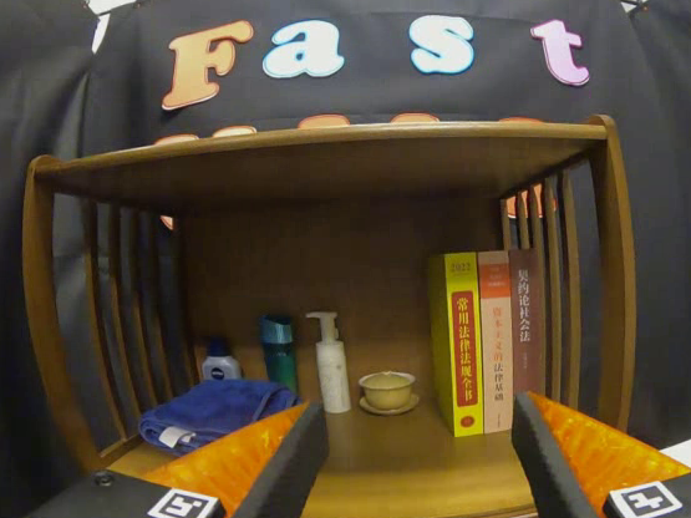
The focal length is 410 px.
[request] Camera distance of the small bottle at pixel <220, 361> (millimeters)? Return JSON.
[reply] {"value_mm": 622}
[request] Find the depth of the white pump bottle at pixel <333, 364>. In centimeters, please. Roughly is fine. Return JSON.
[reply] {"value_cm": 63}
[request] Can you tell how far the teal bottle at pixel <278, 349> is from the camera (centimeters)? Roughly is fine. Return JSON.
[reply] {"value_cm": 62}
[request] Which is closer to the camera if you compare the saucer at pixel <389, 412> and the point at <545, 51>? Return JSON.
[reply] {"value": "saucer at pixel <389, 412>"}
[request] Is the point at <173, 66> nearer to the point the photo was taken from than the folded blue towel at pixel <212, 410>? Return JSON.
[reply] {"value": false}
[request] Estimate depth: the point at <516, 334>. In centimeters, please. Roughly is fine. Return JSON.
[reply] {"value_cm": 47}
